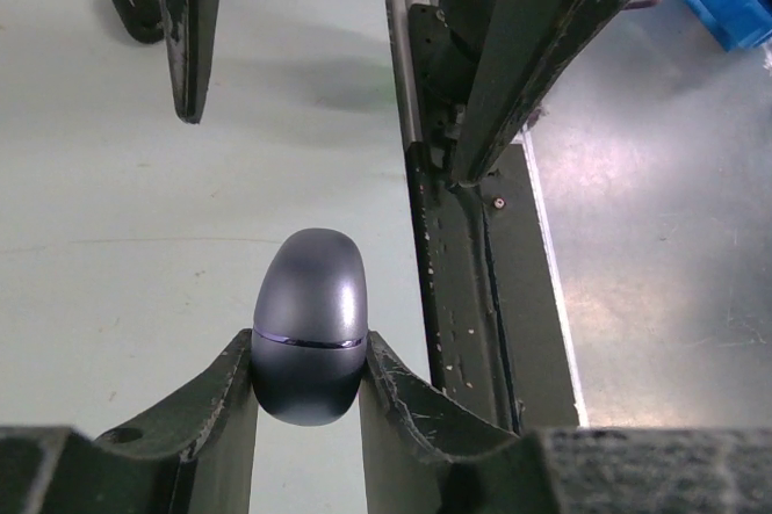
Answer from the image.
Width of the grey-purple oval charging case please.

Around 2.7 centimeters.

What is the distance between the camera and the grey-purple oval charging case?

Around 11.1 centimeters.

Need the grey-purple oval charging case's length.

Around 4.9 centimeters.

